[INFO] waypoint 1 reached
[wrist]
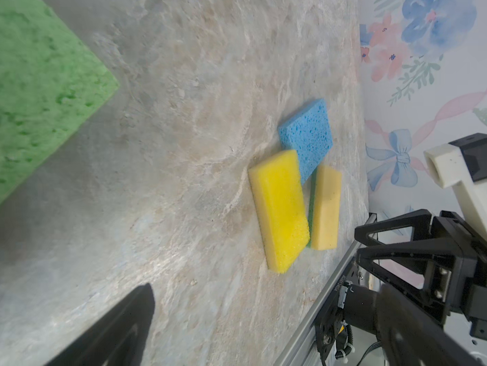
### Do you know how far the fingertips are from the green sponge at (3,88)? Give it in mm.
131

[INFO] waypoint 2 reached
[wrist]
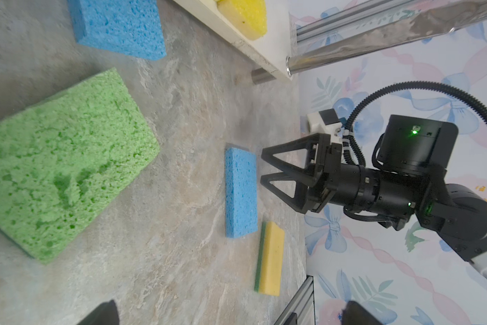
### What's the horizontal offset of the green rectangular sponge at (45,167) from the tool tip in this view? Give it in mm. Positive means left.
+106

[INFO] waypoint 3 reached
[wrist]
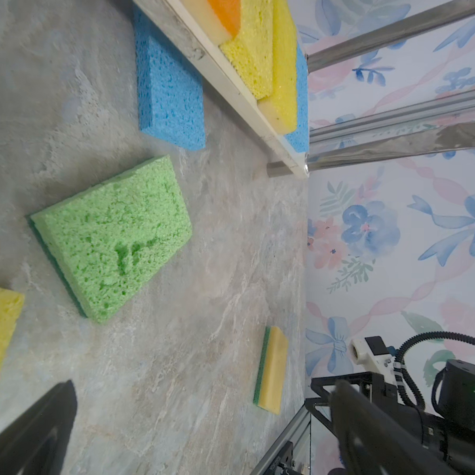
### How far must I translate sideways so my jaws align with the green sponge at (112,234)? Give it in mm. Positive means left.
+57

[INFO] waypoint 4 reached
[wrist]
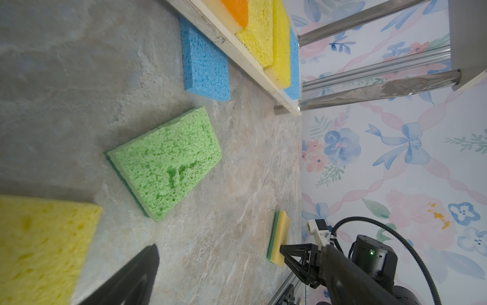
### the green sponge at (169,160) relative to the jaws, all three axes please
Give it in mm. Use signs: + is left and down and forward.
+70, -6, +92

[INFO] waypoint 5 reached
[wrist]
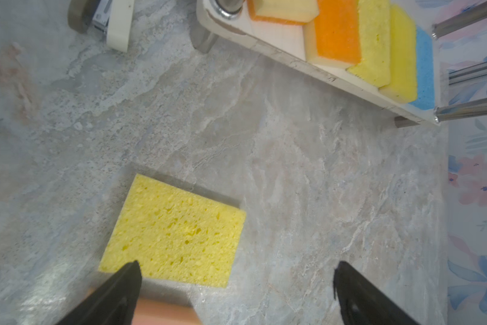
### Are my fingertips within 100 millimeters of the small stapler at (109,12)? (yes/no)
No

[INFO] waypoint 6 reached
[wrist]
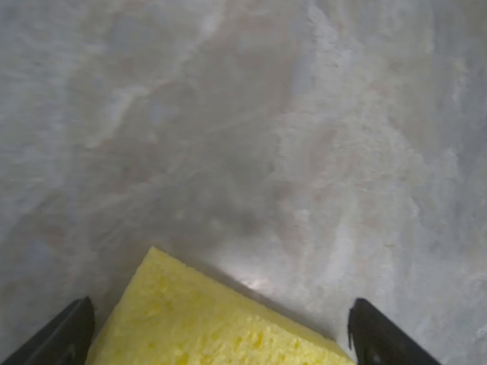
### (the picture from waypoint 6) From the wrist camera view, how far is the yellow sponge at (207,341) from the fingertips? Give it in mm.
13

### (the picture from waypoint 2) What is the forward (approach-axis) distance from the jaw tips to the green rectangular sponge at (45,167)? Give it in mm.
65

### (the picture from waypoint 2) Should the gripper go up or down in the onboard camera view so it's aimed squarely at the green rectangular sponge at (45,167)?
up

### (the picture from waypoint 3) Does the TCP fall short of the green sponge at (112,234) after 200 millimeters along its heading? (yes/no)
No

